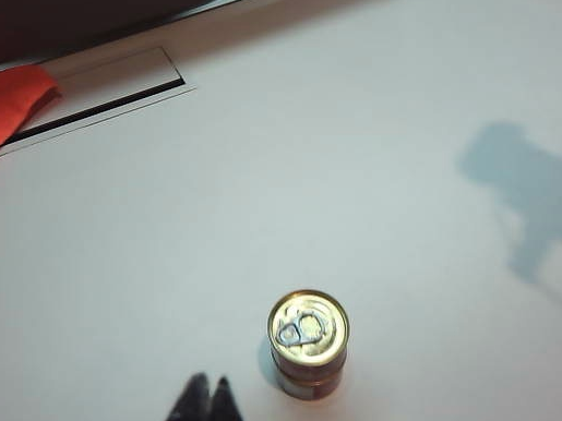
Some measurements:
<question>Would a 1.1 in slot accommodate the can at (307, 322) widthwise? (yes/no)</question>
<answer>no</answer>
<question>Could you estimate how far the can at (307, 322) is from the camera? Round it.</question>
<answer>33 cm</answer>
